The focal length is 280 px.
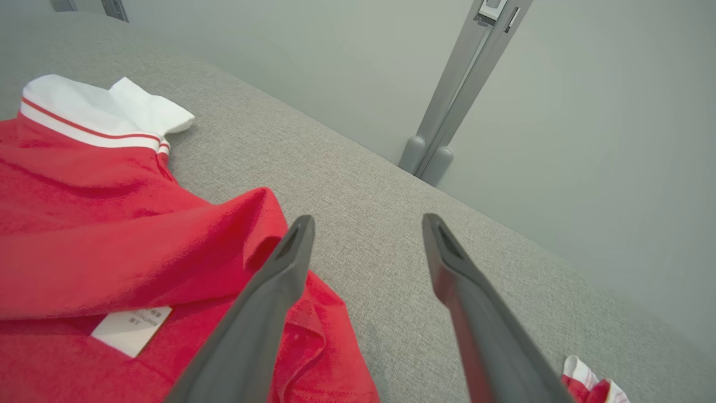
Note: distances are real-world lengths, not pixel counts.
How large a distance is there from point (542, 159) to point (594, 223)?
16.0 centimetres

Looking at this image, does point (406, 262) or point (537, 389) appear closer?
point (537, 389)

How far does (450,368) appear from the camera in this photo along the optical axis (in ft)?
0.59

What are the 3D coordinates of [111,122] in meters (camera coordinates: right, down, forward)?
(-0.197, -0.062, 0.212)

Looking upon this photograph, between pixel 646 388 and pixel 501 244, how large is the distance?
0.16 metres

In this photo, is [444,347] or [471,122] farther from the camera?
[471,122]

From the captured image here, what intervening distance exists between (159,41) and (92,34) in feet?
0.24

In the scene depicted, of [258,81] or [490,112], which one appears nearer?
[490,112]

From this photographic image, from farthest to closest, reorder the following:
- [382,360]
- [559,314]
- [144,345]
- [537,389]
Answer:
1. [559,314]
2. [382,360]
3. [144,345]
4. [537,389]

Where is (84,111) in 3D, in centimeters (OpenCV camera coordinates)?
(-21.9, -7.1, 20.9)

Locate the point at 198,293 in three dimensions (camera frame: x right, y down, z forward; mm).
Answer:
(-89, 53, 151)

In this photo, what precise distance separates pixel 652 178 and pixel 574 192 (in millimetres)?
104

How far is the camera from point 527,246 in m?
0.28

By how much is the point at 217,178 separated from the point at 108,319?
4.70 inches

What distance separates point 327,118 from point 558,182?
1.573 ft

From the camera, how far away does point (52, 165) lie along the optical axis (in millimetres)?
181

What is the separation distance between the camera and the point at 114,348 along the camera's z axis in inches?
5.05

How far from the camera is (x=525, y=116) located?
0.43 m

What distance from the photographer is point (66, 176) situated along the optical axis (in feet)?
0.58

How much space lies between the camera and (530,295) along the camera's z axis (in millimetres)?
238

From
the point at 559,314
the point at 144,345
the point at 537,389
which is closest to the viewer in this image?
the point at 537,389

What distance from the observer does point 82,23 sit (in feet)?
1.07

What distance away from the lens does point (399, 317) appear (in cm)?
19.3
